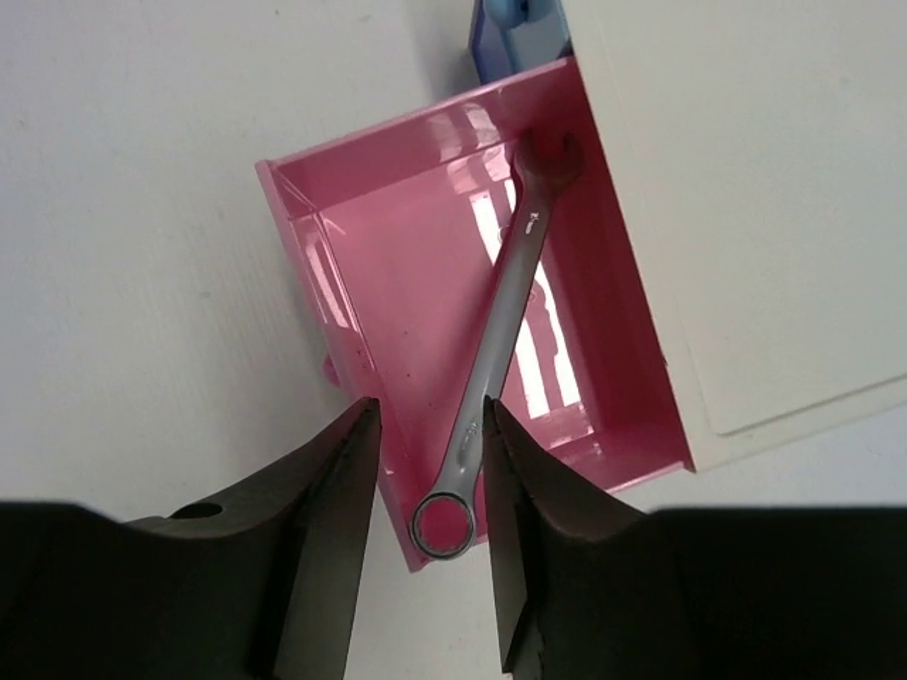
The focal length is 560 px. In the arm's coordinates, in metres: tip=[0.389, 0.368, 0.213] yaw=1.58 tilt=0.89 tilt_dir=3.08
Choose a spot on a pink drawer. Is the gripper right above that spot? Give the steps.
Pink drawer: at (391, 213)
Going straight down, the gripper lands at: (419, 382)
Offset right in the picture ≈ -0.013 m
Offset up in the picture ≈ 0.079 m
Picture right, in the arm's axes = (cos(yaw), sin(yaw)) = (cos(1.58), sin(1.58)) = (-0.009, 1.000)
Picture up, in the arm's axes = (-sin(yaw), cos(yaw)) = (-1.000, -0.009)
Move = offset right × picture right + offset up × picture up = -0.013 × (-0.009, 1.000) + 0.079 × (-1.000, -0.009) = (-0.079, -0.014) m
Goal = tip + move = (0.389, 0.368) + (-0.079, -0.014) = (0.310, 0.354) m
Length of the move = √((-0.079)² + (-0.014)²) = 0.080 m
Lined up (within 0.02 m)? 0.080 ≥ 0.02, so no
